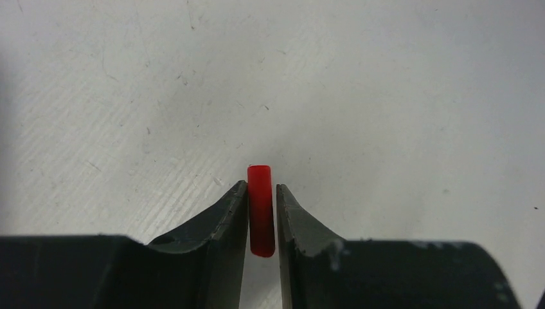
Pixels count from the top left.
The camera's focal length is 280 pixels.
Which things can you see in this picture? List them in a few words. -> Black gripper fingers, a small red object, a pale scuffed surface
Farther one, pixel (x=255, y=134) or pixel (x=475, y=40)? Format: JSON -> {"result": "pixel (x=475, y=40)"}
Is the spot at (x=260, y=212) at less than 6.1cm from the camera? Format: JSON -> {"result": false}
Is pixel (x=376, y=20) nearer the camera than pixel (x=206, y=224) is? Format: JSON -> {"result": false}
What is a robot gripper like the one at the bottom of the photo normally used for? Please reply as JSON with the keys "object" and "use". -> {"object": "robot gripper", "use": "grasping, holding and moving objects"}
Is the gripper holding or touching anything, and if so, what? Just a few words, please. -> A small red stick-like piece, between its fingertips
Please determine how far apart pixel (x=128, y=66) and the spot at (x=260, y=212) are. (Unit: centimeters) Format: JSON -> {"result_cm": 11.8}
